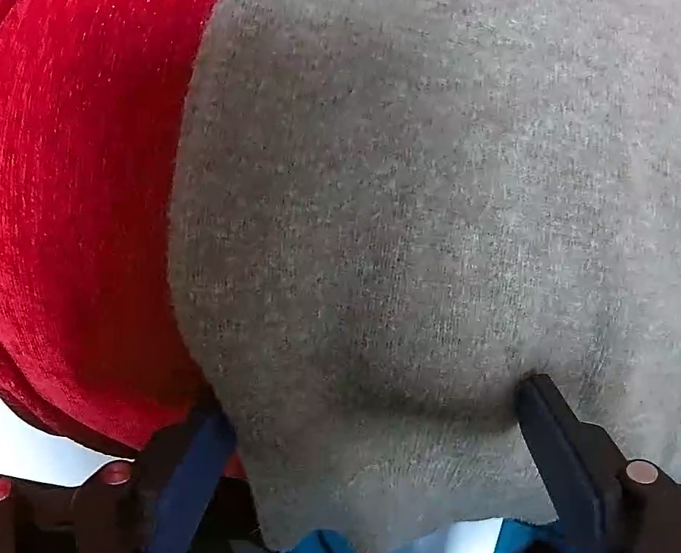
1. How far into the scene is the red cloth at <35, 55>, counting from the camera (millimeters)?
91mm.
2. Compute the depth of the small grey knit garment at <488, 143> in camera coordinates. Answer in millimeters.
97mm.
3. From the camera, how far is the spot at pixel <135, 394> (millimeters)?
109mm.
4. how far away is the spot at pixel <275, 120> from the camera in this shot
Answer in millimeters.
91mm.
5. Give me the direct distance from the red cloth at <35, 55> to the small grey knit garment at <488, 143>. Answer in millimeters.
122mm.
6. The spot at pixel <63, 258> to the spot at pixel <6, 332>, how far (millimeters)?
35mm.
